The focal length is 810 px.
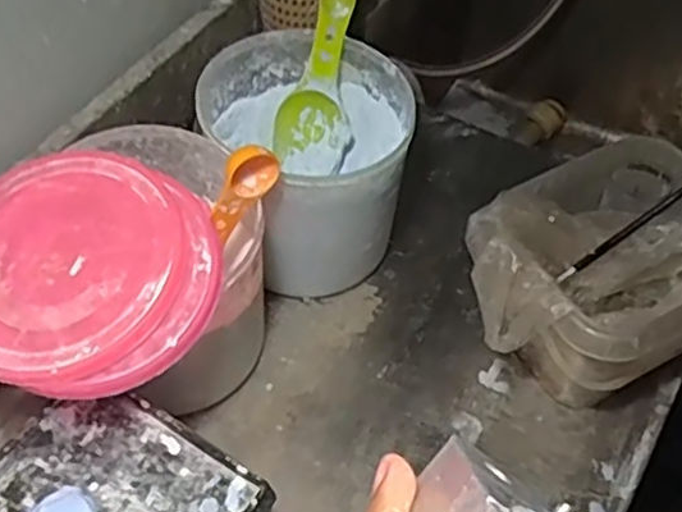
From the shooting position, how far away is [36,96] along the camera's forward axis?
2.091ft

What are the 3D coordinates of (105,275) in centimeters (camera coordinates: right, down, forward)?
(-14.1, 1.2, 48.0)

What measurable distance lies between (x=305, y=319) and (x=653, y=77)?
74.8 cm

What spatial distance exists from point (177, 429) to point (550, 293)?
0.260 meters

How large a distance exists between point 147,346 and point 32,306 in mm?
73

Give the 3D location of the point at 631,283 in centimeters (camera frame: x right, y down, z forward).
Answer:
(23.0, 2.2, 64.3)

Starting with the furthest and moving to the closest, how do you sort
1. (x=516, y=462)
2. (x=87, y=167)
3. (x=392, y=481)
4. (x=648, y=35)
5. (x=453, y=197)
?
(x=648, y=35), (x=453, y=197), (x=516, y=462), (x=87, y=167), (x=392, y=481)

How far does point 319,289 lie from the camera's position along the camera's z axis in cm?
67.6

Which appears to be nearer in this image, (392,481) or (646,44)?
(392,481)

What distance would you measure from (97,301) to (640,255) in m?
0.385

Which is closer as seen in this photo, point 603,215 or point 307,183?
point 307,183

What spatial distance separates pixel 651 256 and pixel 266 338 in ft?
0.989

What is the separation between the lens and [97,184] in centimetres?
51.3

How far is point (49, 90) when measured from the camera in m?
0.644

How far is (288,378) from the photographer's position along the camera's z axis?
0.635m

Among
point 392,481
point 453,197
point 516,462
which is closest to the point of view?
point 392,481

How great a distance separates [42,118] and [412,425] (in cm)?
38.1

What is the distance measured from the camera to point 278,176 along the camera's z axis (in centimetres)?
53.5

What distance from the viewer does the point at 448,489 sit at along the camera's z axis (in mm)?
218

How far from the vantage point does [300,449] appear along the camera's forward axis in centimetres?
59.1

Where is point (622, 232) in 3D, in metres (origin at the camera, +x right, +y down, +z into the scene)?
(0.209, -0.017, 0.605)

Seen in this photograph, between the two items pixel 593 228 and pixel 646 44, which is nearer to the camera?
pixel 593 228

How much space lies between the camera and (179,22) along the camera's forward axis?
74.5cm
